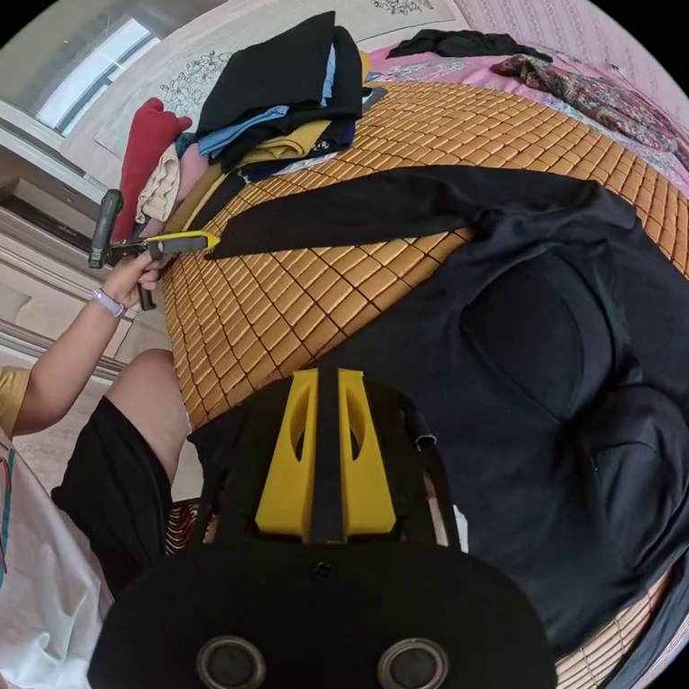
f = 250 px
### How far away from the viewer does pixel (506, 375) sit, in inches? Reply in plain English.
I'd estimate 6.3 inches.

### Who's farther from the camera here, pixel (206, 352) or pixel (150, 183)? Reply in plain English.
Pixel (150, 183) is further away.

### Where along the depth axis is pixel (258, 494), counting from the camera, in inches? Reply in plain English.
Its depth is about 2.3 inches.

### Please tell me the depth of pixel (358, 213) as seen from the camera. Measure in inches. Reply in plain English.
About 11.1 inches from the camera.

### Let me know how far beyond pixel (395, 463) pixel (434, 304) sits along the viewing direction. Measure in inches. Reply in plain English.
Around 5.0 inches deeper.

